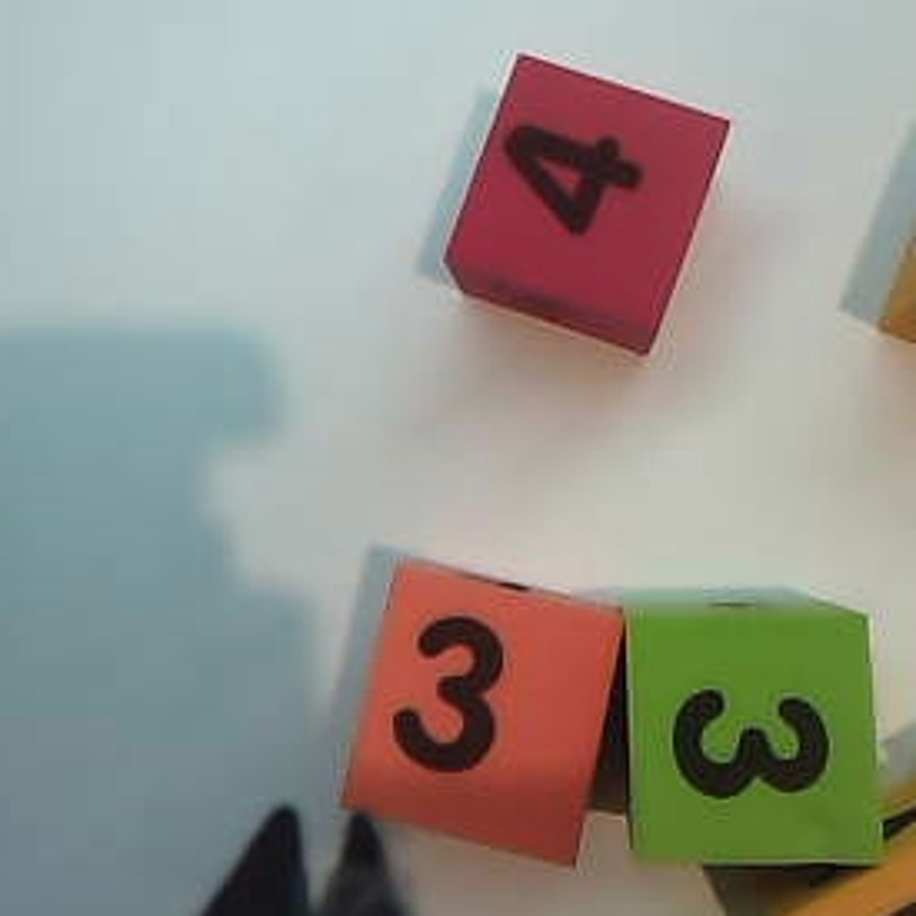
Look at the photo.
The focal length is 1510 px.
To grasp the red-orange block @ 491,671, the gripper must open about 5.0 cm.
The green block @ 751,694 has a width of 5.0 cm.
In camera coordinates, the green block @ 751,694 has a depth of 31.5 cm.
